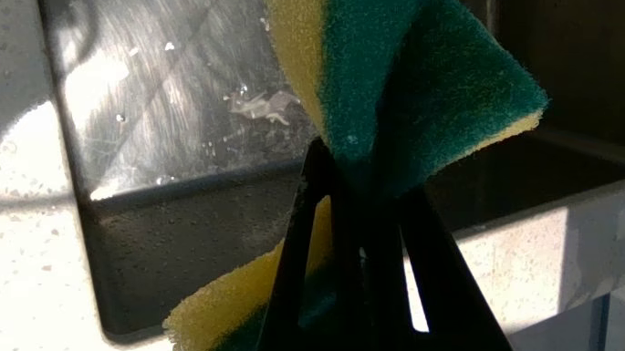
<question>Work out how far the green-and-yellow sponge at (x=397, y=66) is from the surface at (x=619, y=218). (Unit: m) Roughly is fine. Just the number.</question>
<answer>0.49</answer>
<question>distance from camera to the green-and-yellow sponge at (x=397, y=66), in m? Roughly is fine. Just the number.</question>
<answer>0.11</answer>
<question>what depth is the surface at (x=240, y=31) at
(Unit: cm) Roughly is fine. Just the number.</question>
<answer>55</answer>
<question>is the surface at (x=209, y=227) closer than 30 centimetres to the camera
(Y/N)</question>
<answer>N.</answer>
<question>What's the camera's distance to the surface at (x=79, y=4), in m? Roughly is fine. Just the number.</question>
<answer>0.48</answer>
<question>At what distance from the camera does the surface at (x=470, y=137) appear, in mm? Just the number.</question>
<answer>103</answer>
